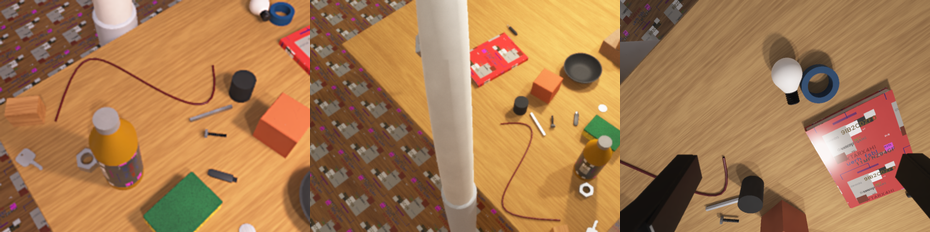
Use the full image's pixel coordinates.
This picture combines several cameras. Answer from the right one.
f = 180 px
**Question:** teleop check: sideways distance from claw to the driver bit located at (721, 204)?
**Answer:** Left: 110 mm.

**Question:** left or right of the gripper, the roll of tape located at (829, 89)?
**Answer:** Right.

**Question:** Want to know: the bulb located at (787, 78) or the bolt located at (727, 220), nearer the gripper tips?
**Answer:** The bulb.

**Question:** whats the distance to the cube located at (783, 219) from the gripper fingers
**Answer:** Approx. 266 mm.

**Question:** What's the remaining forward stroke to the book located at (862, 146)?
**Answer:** Approx. 167 mm.

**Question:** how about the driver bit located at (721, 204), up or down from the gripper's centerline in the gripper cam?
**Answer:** Down.

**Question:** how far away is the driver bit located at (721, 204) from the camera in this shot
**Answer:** Approx. 336 mm.

